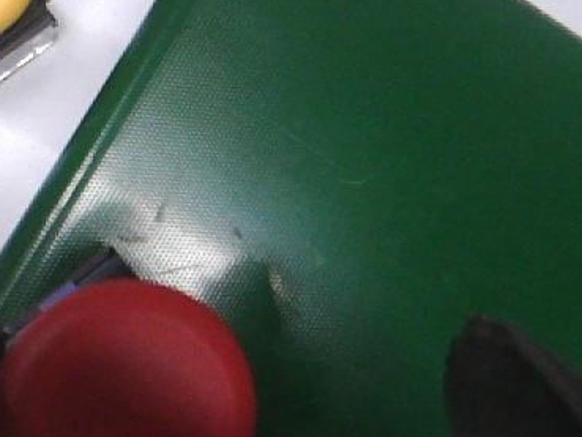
Query: Which sits further from the lens, the point at (93, 278) or the point at (540, 90)?
1) the point at (93, 278) 2) the point at (540, 90)
Result: 2)
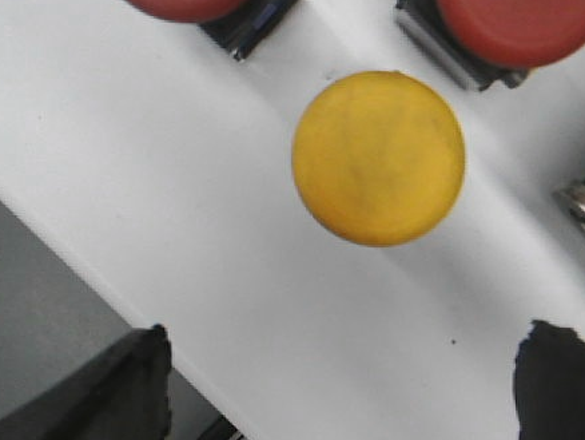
Query: Which sits further from the lens, the point at (114, 409) or the point at (512, 86)?
1) the point at (512, 86) 2) the point at (114, 409)
Result: 1)
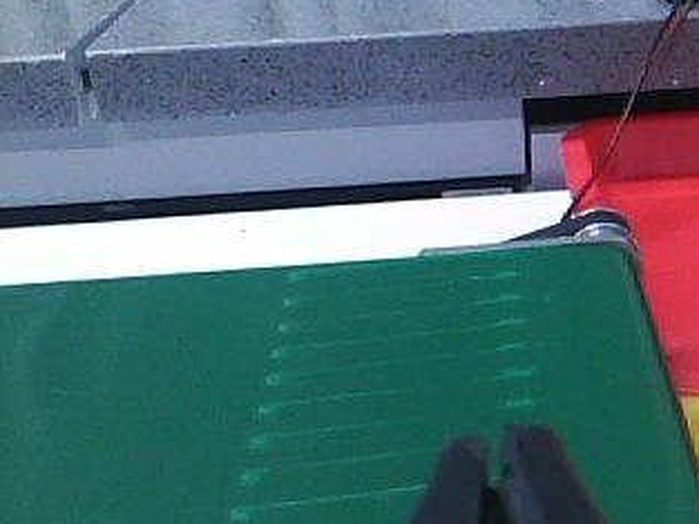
Query: Which sits further from the lens, the point at (691, 212) or the point at (376, 377)?
1) the point at (691, 212) 2) the point at (376, 377)
Result: 1)
